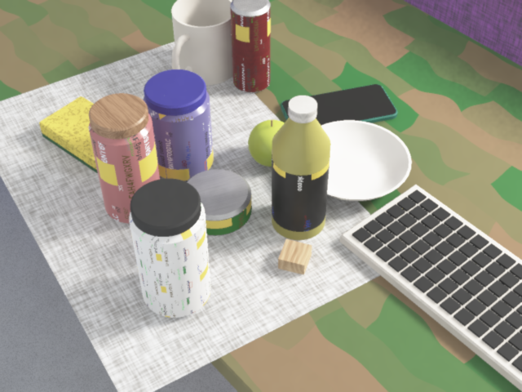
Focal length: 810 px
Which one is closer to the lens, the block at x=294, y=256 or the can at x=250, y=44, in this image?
The block
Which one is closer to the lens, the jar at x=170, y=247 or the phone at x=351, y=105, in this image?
The jar
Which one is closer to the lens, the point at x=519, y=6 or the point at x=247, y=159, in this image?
The point at x=247, y=159
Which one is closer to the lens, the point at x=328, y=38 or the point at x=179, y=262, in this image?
The point at x=179, y=262
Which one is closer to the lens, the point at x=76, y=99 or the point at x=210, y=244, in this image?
The point at x=210, y=244
